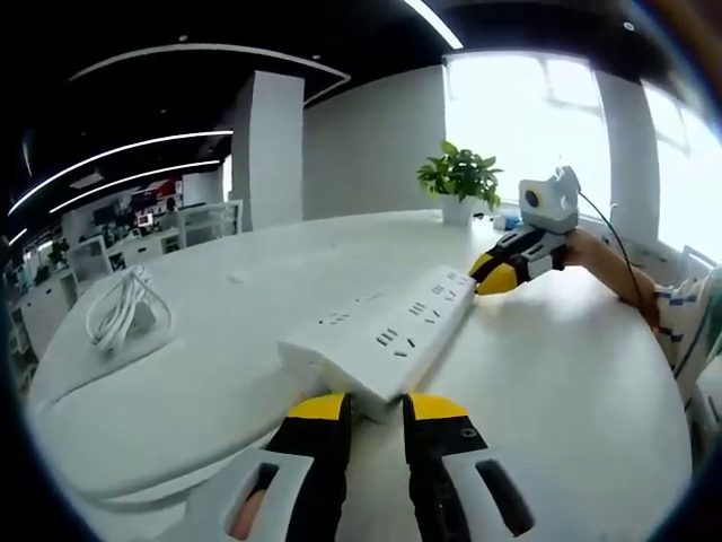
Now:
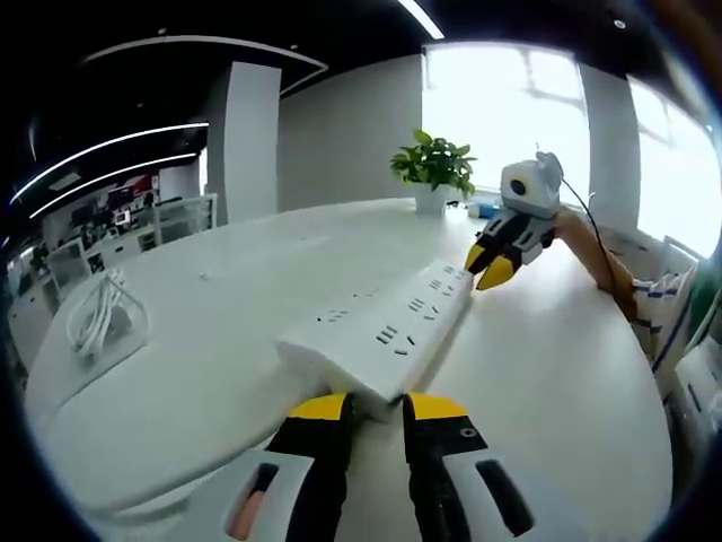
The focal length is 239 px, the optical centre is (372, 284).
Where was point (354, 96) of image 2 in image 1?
[378, 107]
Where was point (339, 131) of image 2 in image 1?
[363, 142]
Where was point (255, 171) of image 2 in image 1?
[280, 179]
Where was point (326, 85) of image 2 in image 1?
[350, 95]
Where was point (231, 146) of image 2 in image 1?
[256, 154]
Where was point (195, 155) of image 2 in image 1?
[219, 162]
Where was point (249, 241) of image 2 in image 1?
[276, 247]
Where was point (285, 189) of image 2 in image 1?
[311, 197]
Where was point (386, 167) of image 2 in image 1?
[413, 178]
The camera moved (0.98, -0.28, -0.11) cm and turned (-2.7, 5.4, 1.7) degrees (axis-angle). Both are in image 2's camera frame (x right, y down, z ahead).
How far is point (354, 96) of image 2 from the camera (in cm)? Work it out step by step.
In image 1: (378, 107)
Lens distortion: too large to triangulate
Depth by eye ~ 221.6 cm
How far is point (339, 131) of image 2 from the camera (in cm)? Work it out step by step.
In image 1: (363, 142)
Lens distortion: too large to triangulate
Depth by eye ~ 250.6 cm
